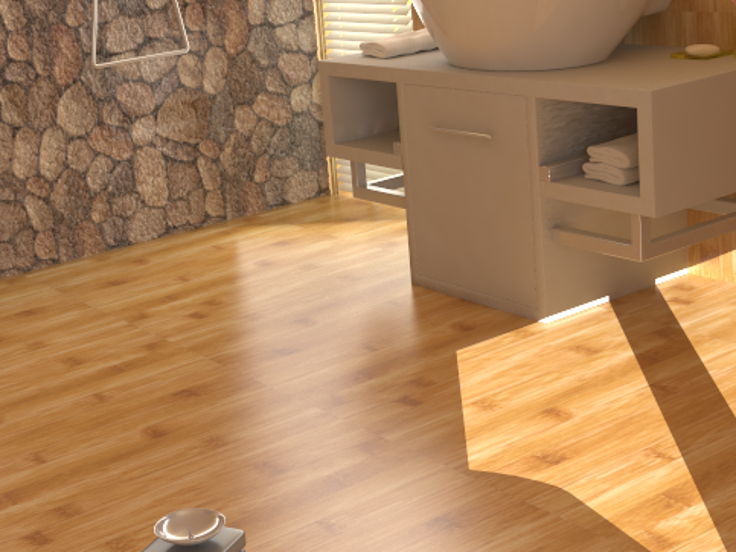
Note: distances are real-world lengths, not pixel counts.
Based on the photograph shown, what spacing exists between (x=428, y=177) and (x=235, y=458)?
1.08 metres

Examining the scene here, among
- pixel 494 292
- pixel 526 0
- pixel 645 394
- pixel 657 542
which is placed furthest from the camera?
pixel 494 292

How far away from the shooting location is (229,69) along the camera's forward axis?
4.22m

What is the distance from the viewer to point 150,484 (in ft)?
8.21

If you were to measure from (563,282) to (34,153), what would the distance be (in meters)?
1.61

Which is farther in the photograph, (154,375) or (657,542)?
(154,375)

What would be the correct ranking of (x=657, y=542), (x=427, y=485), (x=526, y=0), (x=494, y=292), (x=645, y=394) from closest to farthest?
(x=657, y=542) < (x=427, y=485) < (x=645, y=394) < (x=526, y=0) < (x=494, y=292)

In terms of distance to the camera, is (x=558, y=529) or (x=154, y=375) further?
(x=154, y=375)

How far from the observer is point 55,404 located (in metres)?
2.91

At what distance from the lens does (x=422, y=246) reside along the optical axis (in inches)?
137

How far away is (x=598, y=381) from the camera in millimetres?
2839

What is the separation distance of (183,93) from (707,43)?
5.34 ft

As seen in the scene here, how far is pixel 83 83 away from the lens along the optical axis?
3.92 metres

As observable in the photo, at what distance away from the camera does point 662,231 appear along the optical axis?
3.39m

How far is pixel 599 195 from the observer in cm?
297

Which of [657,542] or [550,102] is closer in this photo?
[657,542]

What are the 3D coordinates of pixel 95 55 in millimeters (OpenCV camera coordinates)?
(-782, -632, 3801)

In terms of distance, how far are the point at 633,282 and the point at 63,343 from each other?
1400 mm

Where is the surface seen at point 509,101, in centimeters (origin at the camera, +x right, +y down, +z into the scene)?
(32, -40, 311)

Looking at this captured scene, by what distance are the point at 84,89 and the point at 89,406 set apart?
135 cm

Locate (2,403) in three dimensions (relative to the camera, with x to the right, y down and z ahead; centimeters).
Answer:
(-81, 28, 294)

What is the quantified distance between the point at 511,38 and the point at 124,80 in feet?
4.55

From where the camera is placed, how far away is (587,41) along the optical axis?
3109 millimetres
